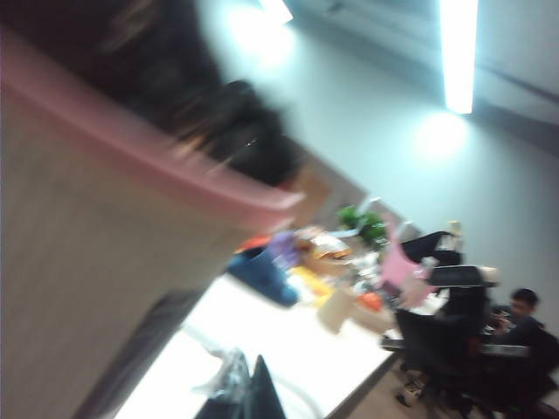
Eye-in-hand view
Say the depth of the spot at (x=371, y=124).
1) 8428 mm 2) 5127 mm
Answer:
2
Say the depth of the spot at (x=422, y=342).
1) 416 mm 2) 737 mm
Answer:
1
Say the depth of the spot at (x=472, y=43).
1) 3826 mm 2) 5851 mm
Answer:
1
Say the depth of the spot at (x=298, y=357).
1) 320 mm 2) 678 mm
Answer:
2
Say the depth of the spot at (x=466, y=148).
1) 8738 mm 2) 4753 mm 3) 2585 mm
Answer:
2
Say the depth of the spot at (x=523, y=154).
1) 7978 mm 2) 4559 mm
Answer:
2
